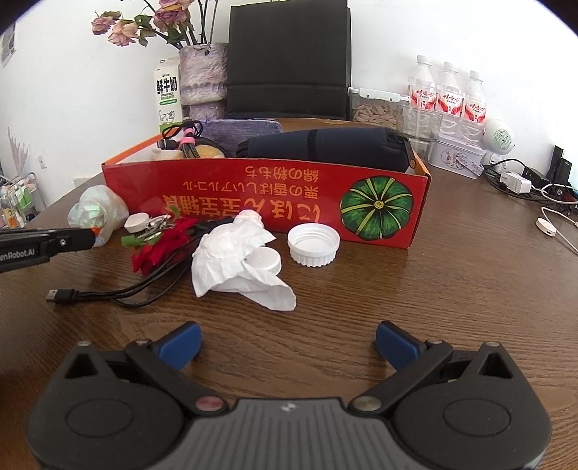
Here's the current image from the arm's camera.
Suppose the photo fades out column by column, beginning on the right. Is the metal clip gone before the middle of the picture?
no
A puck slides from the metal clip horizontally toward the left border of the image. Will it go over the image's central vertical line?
no
